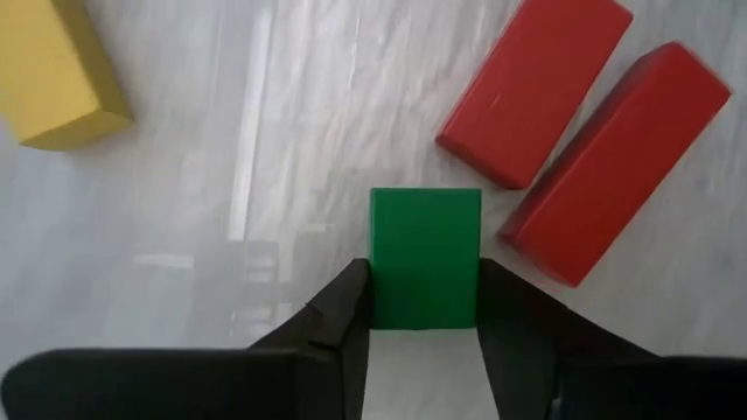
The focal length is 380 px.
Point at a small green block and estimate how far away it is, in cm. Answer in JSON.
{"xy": [424, 235], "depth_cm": 9.8}
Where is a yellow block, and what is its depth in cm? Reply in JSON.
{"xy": [63, 105], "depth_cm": 10.2}
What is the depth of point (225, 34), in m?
0.12
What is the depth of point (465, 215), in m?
0.10
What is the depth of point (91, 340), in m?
0.12
